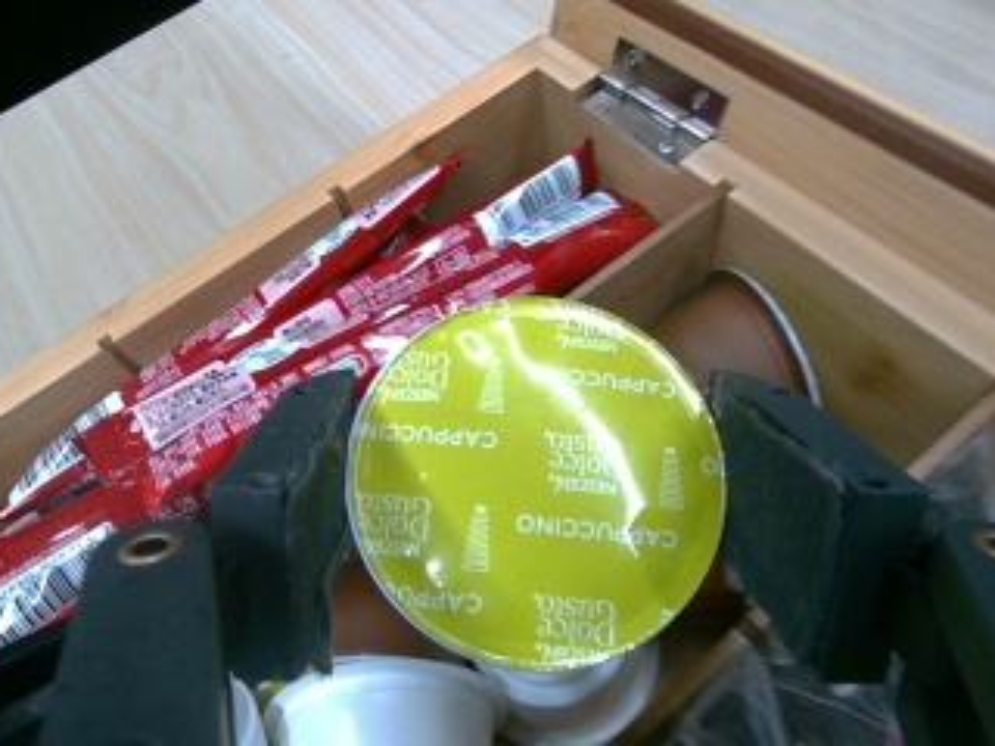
1. In a depth map from this camera where larger values mean farther, would the metal hinge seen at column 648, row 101 have a smaller value than the lid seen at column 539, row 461?
no
2. Would a line sliding down from the top of the photo reach the metal hinge before the lid?
yes
3. Ignoring the half of the frame that the metal hinge is in, which half remains to look at, right or left?
left
4. With a depth crop keeping only points farther than some threshold, which of the lid or the metal hinge could be kept while the other is removed?
the metal hinge
